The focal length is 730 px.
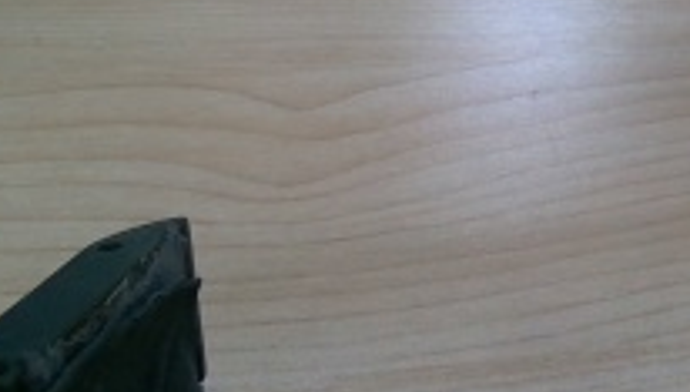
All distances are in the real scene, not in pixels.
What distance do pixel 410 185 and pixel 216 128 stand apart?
0.151ft

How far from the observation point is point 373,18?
0.644ft

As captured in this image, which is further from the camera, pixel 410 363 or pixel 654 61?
pixel 654 61

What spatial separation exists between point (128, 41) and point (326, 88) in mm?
52

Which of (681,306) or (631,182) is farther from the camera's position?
(631,182)

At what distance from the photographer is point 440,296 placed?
0.132 meters

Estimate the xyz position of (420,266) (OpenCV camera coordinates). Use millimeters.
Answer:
(15, 13, 138)

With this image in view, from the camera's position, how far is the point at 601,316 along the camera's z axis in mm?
127

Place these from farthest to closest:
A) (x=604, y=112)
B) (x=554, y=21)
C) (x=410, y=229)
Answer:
(x=554, y=21), (x=604, y=112), (x=410, y=229)

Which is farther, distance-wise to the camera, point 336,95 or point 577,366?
point 336,95

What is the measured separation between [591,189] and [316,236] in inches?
2.31

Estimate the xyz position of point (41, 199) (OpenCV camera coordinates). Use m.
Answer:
(-0.059, 0.001, 0.154)

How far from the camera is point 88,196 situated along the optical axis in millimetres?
154

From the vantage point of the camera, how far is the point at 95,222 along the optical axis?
149 millimetres

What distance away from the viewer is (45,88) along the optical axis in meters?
0.178

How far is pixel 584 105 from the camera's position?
0.170 metres

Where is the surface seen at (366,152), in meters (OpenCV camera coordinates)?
(0.005, -0.009, 0.160)

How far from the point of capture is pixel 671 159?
156 mm

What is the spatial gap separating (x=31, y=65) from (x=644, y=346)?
15.2 centimetres

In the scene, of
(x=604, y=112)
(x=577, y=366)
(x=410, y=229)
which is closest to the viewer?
(x=577, y=366)

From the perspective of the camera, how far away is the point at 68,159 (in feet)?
0.530

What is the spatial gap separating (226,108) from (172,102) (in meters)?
0.012

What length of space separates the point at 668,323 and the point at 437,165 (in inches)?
2.28
